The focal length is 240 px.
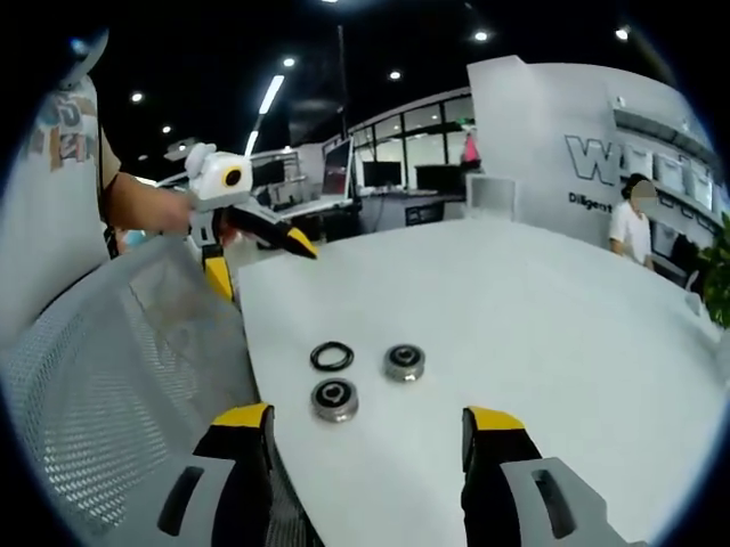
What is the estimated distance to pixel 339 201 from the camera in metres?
0.82

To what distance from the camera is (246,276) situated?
0.54 m

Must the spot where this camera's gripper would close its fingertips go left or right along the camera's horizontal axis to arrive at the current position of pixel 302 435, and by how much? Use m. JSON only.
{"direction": "left", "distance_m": 0.060}

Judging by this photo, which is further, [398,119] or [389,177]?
[398,119]

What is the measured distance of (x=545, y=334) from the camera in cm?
26.3

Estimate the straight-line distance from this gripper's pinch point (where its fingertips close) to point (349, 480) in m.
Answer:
0.08

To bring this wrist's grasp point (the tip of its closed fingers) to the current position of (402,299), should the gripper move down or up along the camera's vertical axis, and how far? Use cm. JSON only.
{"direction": "up", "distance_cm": 4.7}

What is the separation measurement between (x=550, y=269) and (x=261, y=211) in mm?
605

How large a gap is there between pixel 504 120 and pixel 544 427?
2520 mm

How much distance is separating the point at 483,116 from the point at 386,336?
2.52 meters

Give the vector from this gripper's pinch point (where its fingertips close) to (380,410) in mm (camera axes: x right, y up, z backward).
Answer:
(7, -47, -73)

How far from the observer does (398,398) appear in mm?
210

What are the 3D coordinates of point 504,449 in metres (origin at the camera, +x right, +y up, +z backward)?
(0.049, -0.058, -0.062)

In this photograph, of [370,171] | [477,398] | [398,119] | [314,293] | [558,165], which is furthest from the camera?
[398,119]

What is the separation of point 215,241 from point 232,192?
0.217 ft

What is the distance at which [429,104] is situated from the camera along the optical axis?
257.6cm

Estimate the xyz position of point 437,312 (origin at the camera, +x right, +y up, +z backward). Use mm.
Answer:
(101, -33, -340)

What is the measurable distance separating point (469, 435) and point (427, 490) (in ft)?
0.30

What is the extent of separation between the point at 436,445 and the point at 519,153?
96.95 inches

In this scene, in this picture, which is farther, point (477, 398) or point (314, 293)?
point (314, 293)

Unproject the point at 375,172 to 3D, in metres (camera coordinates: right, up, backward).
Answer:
(0.088, 1.287, -2.421)

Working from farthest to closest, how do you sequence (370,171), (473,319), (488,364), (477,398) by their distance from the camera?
(370,171), (473,319), (488,364), (477,398)

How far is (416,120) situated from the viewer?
2.94 metres

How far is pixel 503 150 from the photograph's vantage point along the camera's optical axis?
1757mm

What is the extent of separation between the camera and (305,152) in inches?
155.08

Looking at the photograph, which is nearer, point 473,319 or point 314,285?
point 473,319

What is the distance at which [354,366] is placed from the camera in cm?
25.4
